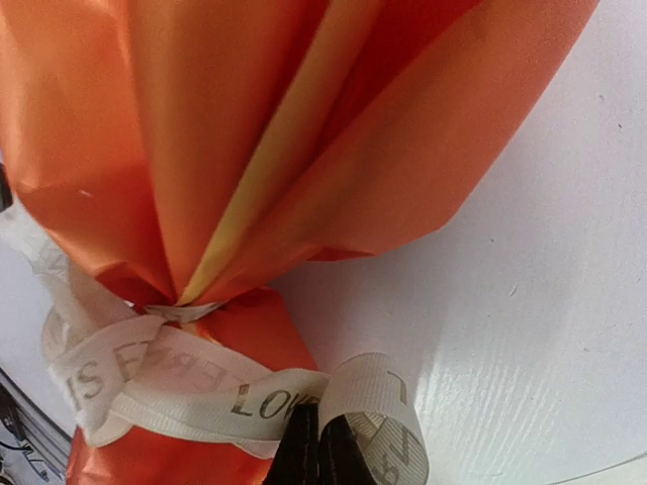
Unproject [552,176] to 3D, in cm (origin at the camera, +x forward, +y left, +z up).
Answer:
(10.9, -8.8, 2.5)

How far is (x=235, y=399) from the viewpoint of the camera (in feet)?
0.275

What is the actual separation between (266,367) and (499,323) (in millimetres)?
90

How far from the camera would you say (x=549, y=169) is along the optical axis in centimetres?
10.9

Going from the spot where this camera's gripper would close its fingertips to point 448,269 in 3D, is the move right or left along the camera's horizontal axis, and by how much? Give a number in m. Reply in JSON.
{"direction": "right", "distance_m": 0.048}

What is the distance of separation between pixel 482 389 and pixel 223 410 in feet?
0.348

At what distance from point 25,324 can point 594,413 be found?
442 mm

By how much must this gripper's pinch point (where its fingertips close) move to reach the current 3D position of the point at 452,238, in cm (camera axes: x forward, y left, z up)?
(3.1, -4.9, 5.3)

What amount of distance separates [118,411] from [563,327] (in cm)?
15.7

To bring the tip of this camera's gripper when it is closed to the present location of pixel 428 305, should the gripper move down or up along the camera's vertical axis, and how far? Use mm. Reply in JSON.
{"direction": "up", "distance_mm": 27}

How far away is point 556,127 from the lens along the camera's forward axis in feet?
0.345

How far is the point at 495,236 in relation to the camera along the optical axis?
119 mm

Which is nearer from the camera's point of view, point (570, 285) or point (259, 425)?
point (259, 425)

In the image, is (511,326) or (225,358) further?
(511,326)

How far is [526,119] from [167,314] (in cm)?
14.0

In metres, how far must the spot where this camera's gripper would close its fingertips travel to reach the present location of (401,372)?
0.056

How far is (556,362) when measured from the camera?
0.377 ft

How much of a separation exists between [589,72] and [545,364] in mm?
120

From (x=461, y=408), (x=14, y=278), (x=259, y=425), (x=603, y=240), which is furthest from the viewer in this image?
(x=14, y=278)

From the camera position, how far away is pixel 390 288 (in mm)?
135

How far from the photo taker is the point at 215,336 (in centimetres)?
9.6

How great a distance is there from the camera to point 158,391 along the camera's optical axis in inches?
3.17

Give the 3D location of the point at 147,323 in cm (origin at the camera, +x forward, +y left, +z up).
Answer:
(9.0, 4.8, -2.3)

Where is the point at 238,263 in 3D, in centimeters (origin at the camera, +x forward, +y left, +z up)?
(8.9, 2.0, -0.5)

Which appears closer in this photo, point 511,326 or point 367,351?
point 511,326

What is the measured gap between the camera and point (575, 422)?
0.370 ft

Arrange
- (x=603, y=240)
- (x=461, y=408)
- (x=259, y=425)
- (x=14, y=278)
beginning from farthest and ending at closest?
(x=14, y=278) > (x=461, y=408) > (x=603, y=240) > (x=259, y=425)
